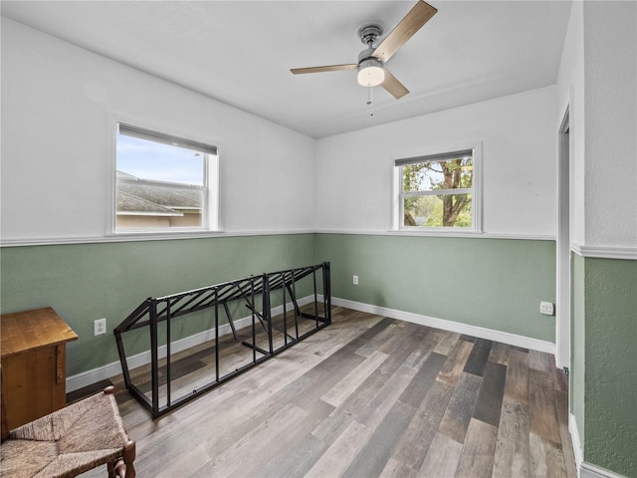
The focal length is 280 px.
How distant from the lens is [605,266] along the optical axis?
4.23 ft

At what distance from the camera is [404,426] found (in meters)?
1.70

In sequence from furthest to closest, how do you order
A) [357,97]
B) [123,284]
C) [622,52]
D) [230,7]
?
[357,97] → [123,284] → [230,7] → [622,52]

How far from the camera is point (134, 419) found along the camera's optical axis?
1753 millimetres

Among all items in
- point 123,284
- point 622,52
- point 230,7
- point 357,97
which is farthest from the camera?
point 357,97

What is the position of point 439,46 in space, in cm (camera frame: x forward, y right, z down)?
(204, 89, -141)

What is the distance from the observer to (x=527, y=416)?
1773 millimetres

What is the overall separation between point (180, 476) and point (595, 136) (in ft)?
8.39

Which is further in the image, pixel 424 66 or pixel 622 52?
pixel 424 66

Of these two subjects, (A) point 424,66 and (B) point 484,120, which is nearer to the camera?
(A) point 424,66

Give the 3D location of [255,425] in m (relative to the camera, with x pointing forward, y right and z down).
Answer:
(1.70, -0.39, 1.14)

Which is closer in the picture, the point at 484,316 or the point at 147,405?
the point at 147,405

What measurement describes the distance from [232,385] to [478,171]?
310 centimetres

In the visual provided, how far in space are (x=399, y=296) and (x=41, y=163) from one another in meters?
3.55

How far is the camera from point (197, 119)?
2.77 metres

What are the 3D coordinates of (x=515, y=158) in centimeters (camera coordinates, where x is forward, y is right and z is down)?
(277, 195, -80)

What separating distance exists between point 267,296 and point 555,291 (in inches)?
105

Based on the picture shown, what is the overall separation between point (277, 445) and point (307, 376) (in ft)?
2.27

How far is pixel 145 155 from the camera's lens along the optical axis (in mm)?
2508

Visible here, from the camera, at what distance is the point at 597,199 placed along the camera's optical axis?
4.27 ft

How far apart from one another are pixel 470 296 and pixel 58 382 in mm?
3442

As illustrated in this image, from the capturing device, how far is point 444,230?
10.6 feet

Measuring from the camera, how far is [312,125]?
12.3ft
